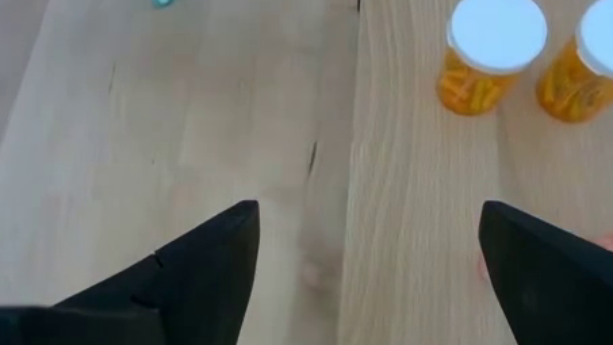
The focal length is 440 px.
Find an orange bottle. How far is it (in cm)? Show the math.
Position in the image: (497, 25)
Edge pixels: (451, 21), (517, 77)
Apparent size = √((517 − 451)² + (77 − 21)²) = 87 px
Real size ≈ 4.1 cm
Depth = focal length × real size / apparent size = 440 × 4.1 / 87 = 20.7 cm
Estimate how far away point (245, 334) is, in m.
0.28
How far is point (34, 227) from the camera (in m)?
0.31
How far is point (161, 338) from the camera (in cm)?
6.1
